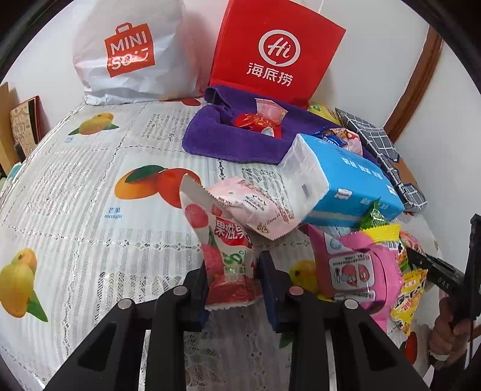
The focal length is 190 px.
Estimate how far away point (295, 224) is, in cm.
15.7
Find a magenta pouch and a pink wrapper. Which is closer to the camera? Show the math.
Magenta pouch: at (354, 268), depth ~ 8.8 cm
Pink wrapper: at (252, 208), depth ~ 14.2 cm
Depths: 8.8 < 14.2
Answer: magenta pouch
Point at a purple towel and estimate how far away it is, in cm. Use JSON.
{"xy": [211, 135], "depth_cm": 18.7}
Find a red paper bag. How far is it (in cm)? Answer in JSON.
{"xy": [286, 57], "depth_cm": 26.6}
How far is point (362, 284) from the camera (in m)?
0.082
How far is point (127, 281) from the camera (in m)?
0.100
